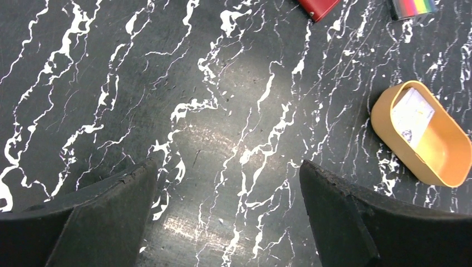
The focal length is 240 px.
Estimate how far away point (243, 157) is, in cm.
32.9
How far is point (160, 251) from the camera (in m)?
0.289
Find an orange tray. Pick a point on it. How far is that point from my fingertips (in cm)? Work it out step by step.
Where the fingertips would meet: at (227, 164), depth ≈ 14.9 cm
Orange tray: at (438, 161), depth ≈ 42.6 cm
Ahead = object depth − fingertip depth = 42.6 − 14.9 = 27.7 cm
Right of the fingertips ≈ 37.3 cm
Down from the fingertips ≈ 2.9 cm
Straight-line distance = √(ahead² + right² + down²) = √(27.7² + 37.3² + 2.9²) = 46.6 cm
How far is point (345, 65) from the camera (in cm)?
39.3
